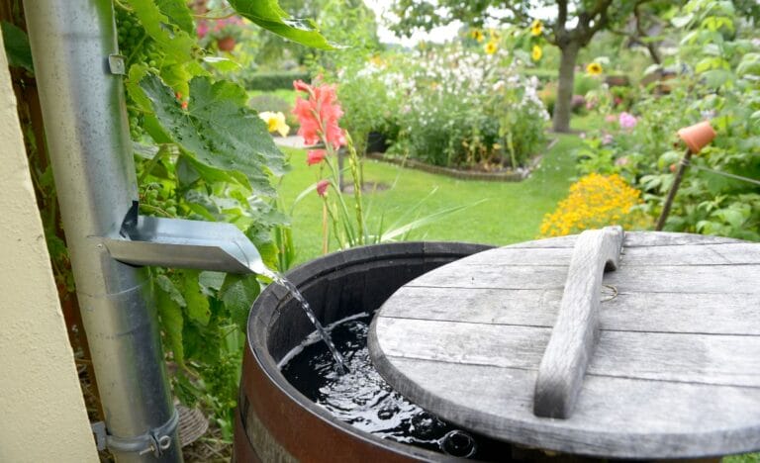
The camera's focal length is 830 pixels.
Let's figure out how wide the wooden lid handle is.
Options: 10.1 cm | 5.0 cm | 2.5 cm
5.0 cm
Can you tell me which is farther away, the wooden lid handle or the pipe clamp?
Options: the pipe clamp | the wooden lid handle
the pipe clamp
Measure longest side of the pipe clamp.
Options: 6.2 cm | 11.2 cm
11.2 cm
